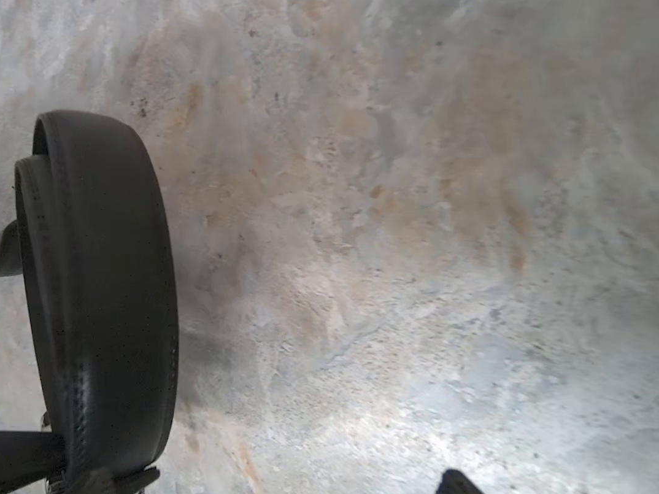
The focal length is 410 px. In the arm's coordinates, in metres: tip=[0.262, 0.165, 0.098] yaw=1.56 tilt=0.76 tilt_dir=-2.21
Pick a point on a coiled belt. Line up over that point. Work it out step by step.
Coiled belt: pixel (107, 276)
Going straight down, the gripper lands at: (412, 374)
Gap right in the image ~ -0.081 m
Gap up in the image ~ 0.037 m
Image right, in the arm's axes = (cos(yaw), sin(yaw)) = (cos(1.56), sin(1.56)) = (0.011, 1.000)
Image up, in the arm's axes = (-sin(yaw), cos(yaw)) = (-1.000, 0.011)
Move = gap right * image right + gap up * image up = -0.081 * (0.011, 1.000) + 0.037 * (-1.000, 0.011) = (-0.038, -0.081) m
Goal = tip + move = (0.262, 0.165) + (-0.038, -0.081) = (0.224, 0.084) m
Length of the move = sqrt((-0.038)**2 + (-0.081)**2) = 0.089 m
Lined up to begin with (within 0.02 m)? 0.089 >= 0.02, so no
